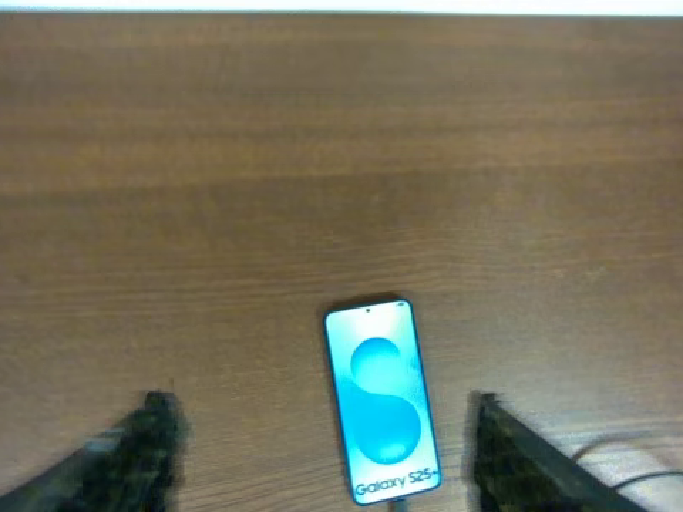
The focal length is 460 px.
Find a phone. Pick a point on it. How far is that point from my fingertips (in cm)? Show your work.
Where the fingertips would meet: at (329, 420), depth: about 9.5 cm
Phone: at (372, 336), depth: about 38.1 cm
Ahead = object depth - fingertip depth = 38.1 - 9.5 = 28.6 cm
Right of the fingertips: about 3.2 cm
Down from the fingertips: about 3.2 cm
Distance = sqrt(ahead^2 + right^2 + down^2) = sqrt(28.6^2 + 3.2^2 + 3.2^2) = 29.0 cm
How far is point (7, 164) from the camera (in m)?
0.357
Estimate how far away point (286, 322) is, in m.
0.380
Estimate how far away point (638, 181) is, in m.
0.445
